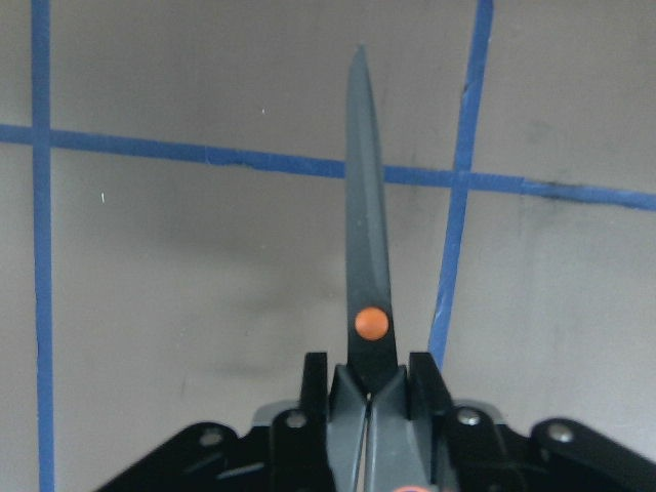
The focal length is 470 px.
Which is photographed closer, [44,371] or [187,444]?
[187,444]

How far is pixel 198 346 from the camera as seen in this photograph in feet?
0.936

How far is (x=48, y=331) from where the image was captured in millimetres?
282

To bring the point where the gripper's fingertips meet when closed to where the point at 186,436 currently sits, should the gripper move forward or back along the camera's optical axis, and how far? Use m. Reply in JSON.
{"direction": "back", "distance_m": 0.052}

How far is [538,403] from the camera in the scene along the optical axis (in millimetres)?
297

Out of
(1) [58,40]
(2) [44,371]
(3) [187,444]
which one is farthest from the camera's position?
(2) [44,371]

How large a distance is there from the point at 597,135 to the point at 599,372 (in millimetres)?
145

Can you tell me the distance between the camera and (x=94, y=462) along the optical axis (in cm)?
29.5

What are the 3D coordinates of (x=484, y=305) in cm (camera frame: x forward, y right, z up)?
(28.7, 9.2, -3.7)

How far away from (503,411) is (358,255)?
0.658 ft

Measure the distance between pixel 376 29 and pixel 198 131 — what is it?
0.115m

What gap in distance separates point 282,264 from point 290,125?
8.0 cm

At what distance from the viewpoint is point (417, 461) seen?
5.94 inches

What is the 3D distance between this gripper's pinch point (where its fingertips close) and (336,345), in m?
0.127

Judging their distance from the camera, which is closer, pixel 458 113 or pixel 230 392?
pixel 458 113

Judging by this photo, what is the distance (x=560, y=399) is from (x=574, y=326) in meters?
0.048

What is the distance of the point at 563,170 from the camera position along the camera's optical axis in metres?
0.276

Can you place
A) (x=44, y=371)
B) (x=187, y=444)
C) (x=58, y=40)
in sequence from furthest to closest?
(x=44, y=371), (x=58, y=40), (x=187, y=444)

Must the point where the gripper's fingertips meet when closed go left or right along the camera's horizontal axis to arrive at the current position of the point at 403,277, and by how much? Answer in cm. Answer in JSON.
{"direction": "right", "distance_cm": 3.0}

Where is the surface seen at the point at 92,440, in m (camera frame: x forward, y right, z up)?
(0.293, -0.148, -0.121)

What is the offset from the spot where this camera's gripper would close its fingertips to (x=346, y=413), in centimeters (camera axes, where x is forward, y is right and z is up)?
(-1.1, -0.7, 0.5)

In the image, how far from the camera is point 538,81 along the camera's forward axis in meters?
0.269

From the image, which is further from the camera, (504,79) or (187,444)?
(504,79)

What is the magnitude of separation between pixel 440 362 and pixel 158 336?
172 mm

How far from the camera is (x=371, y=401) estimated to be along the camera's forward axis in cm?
15.0

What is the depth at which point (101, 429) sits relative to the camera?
11.48 inches

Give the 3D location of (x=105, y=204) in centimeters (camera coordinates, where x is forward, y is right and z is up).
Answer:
(27.2, -13.0, 2.3)
